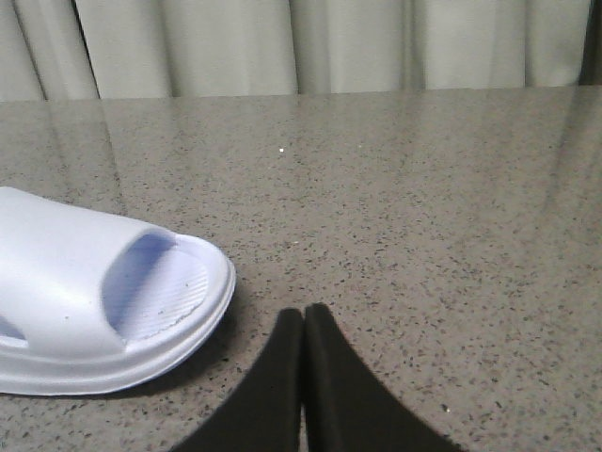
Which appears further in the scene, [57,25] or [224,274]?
[57,25]

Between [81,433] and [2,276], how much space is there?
68 millimetres

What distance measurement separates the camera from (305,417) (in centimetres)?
10.1

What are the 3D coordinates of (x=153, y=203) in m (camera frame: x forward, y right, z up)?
(0.339, -0.111, 0.009)

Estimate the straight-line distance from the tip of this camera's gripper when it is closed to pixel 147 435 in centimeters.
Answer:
9.5

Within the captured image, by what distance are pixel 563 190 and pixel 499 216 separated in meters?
0.066

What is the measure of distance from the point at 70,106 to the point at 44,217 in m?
0.429

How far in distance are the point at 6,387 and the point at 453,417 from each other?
17.9cm

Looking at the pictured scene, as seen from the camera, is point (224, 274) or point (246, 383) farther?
point (224, 274)

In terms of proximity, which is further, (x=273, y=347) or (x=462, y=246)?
(x=462, y=246)

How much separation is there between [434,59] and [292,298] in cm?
45.9

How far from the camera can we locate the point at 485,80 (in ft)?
1.942

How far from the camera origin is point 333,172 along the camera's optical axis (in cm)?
37.7

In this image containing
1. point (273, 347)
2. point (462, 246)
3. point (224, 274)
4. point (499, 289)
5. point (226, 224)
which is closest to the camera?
point (273, 347)

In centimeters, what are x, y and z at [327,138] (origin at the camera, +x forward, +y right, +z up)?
(44.9, 2.3, 7.5)

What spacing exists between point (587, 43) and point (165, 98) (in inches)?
21.55

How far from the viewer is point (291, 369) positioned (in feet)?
0.275

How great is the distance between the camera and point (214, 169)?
1.281 ft

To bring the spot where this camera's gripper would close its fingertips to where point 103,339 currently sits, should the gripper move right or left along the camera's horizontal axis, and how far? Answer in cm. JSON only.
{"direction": "left", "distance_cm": 7.6}

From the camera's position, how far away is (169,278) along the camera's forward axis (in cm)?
23.1

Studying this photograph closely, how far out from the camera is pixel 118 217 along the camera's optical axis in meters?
0.237

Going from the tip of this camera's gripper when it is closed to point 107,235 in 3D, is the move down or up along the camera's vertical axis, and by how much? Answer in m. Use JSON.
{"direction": "up", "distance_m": 0.023}

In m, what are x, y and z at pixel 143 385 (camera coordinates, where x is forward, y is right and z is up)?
(0.194, -0.067, -0.071)

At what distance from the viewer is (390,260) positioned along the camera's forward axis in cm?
26.5

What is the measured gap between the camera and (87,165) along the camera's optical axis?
41.0 centimetres

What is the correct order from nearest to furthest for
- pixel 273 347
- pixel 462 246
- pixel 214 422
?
pixel 214 422 → pixel 273 347 → pixel 462 246

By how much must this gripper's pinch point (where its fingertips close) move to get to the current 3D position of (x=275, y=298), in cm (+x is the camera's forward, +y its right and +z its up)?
(12.2, -1.6, -1.1)
